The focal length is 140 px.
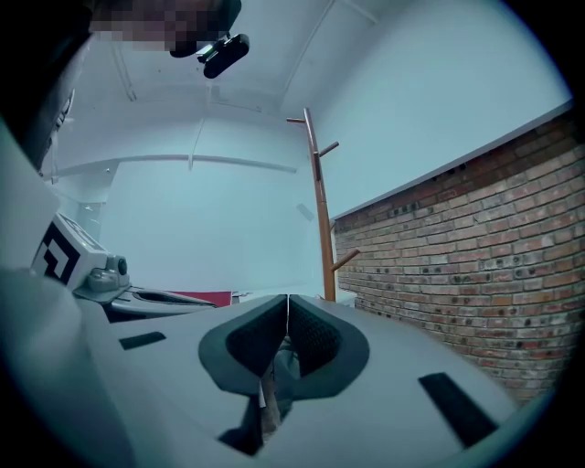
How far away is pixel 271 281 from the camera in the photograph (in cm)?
130.6

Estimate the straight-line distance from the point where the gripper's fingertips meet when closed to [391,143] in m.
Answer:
1.06

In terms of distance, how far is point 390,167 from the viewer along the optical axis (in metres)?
0.71

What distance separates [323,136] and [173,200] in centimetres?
174.6

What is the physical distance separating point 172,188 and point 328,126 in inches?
69.69

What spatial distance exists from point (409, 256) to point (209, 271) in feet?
5.16

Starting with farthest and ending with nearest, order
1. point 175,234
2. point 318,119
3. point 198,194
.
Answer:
point 318,119 → point 198,194 → point 175,234

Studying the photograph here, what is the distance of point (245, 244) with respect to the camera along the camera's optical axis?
128.3 centimetres

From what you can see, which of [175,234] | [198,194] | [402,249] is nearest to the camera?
[402,249]

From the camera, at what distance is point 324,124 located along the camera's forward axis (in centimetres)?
135.2

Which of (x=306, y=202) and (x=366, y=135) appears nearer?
(x=366, y=135)

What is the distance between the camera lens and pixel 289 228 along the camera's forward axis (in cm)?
147.8

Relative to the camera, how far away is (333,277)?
1.199 ft

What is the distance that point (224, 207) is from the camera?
1.27 meters

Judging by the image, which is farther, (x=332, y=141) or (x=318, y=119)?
(x=318, y=119)

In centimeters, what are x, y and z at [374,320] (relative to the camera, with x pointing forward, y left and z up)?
(6.4, -4.9, -5.2)

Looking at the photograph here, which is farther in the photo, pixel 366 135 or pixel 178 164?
pixel 178 164

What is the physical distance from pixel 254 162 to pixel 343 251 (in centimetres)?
137.6

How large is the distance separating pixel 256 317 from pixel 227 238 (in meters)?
1.29

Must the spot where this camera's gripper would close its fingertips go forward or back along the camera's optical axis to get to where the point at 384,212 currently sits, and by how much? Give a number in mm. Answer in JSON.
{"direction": "forward", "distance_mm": 811}

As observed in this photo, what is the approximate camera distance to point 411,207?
71.7 cm

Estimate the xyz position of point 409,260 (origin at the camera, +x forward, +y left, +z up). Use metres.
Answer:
(0.728, -0.780, -0.192)

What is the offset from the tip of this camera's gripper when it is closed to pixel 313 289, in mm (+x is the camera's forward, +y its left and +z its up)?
(1084, -218, -481)

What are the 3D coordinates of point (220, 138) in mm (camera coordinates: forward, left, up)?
(1348, 816, 1091)

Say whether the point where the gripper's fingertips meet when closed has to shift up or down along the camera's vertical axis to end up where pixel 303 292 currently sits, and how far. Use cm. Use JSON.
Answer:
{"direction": "down", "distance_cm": 47.1}

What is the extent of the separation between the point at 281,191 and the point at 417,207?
1271mm

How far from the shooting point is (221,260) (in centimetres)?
117.7
